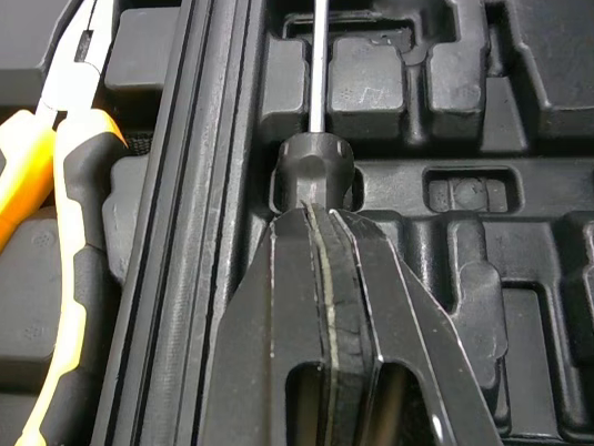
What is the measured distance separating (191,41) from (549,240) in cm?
11.3

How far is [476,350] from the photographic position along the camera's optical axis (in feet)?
0.31

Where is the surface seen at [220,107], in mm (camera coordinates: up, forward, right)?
(32, 120, -21)

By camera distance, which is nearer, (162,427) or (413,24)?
(162,427)

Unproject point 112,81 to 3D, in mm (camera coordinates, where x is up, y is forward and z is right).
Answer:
(43, 133, -56)

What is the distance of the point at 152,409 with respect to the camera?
93 mm

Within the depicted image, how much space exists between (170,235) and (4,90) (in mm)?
89

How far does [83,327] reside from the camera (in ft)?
0.33

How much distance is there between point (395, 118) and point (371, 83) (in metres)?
0.01

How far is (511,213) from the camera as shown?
11.6 centimetres

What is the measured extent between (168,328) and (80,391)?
24 millimetres

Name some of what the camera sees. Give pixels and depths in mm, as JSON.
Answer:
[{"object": "screwdriver", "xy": [319, 74], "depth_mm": 126}, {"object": "pliers", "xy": [74, 174], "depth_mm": 117}, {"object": "black tool case", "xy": [520, 296], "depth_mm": 105}, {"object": "hinge ridge", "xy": [192, 241], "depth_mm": 107}]

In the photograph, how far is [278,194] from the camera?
120 mm

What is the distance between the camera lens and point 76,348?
0.10 metres

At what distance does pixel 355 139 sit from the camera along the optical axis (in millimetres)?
126

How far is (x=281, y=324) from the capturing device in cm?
6.0

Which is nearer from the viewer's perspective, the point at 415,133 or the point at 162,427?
the point at 162,427
